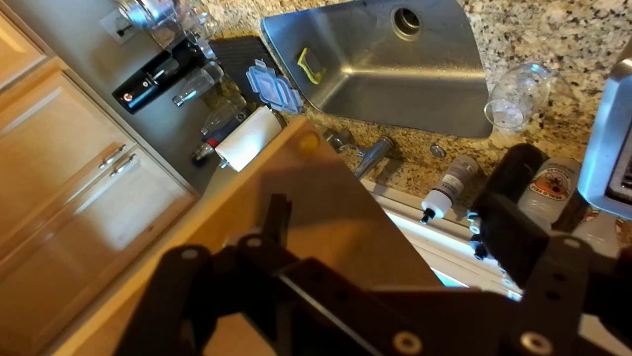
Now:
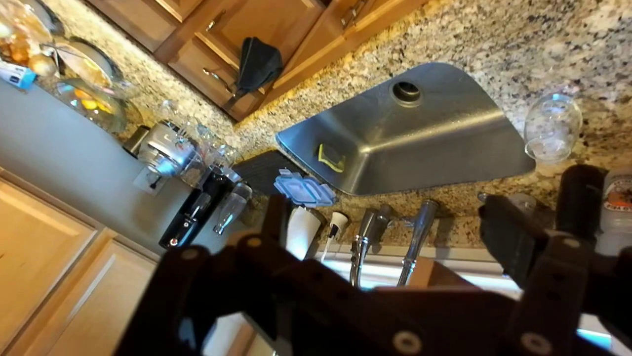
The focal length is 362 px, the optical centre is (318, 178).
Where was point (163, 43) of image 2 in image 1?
out of view
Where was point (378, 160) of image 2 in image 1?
[356, 85]
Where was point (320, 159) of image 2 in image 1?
[299, 63]
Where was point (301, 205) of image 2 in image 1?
[267, 105]
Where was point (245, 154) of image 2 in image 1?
[226, 31]
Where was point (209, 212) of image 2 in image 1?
[173, 81]
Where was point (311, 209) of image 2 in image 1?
[276, 112]
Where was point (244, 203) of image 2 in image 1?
[212, 84]
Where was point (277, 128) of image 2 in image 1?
[265, 12]
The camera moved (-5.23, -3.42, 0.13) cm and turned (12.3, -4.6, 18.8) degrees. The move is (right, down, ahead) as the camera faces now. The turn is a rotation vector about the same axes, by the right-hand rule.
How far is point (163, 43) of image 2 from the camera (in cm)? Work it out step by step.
Same point in image 1: out of view, so can't triangulate
Depth by eye ≈ 125.2 cm
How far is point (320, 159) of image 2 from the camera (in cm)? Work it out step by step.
Same point in image 1: (299, 63)
Lens distortion: small
Without the rotation = (299, 63) rotated by (-12.3, 4.6, -18.8) degrees = (306, 150)
Parallax in x = 306 − 320 = -14 px
Pixels from centre = 306 − 318 = -12 px
Depth = (focal length × move right − pixels from centre × move ahead) / parallax = (362 × (-5.23) − (-12) × 0.13) / (-14) = (-1893.26 − (-1.56)) / (-14) = -1891.7 / (-14) = 135.1 cm
